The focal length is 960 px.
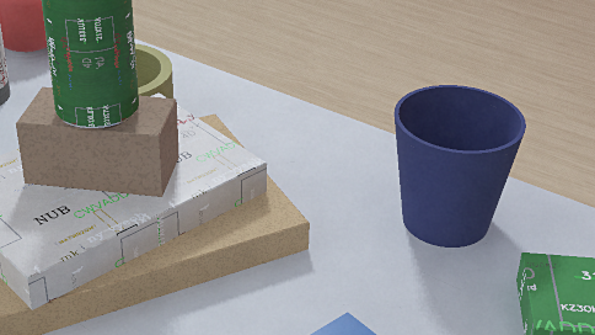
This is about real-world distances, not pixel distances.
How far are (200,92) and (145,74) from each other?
54 mm

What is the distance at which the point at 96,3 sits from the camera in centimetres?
55.3

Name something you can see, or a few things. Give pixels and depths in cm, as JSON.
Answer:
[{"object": "box", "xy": [100, 153], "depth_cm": 61.4}]

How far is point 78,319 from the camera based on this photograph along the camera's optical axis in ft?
1.966

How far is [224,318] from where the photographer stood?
609 millimetres

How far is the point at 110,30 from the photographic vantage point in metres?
0.567

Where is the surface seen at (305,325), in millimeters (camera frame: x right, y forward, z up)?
(5, 605, -99)

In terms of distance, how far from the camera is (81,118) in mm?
595

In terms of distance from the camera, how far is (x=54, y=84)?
1.948 ft

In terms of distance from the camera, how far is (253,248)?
2.100ft

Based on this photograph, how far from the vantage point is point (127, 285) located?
1.981 feet

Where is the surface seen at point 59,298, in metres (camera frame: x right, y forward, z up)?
(-0.143, 0.584, -0.079)

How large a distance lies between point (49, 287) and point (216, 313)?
0.105 metres
